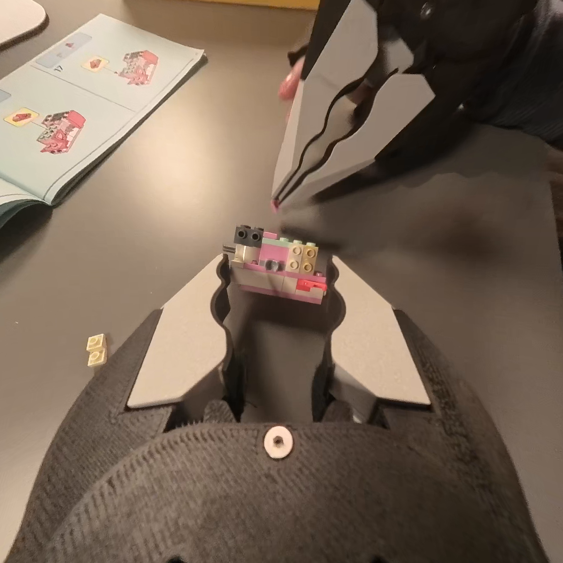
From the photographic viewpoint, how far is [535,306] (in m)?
0.163

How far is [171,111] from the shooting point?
20.3 cm

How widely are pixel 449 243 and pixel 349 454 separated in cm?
18.0

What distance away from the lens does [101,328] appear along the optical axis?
141 millimetres

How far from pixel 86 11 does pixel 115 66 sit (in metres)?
0.096

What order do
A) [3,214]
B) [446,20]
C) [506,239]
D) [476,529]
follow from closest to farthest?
[476,529], [446,20], [3,214], [506,239]

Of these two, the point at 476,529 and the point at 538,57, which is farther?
the point at 538,57

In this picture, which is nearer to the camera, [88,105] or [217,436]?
[217,436]

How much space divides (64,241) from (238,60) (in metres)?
0.227

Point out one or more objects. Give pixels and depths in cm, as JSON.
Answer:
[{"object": "dark matte tabletop", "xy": [152, 243], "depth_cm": 16.1}, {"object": "open pale-blue instruction booklet", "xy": [91, 100], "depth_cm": 19.9}]

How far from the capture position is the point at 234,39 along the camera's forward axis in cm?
24.1

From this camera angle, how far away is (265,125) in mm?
204

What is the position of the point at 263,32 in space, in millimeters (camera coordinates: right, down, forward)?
(-19, -261, 247)

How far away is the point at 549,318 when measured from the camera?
16.0cm

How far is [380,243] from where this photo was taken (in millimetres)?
173

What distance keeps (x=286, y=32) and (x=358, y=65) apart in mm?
202

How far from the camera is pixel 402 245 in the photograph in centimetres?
17.3

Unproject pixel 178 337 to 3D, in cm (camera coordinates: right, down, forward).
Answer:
(-3.5, 1.9, 8.0)
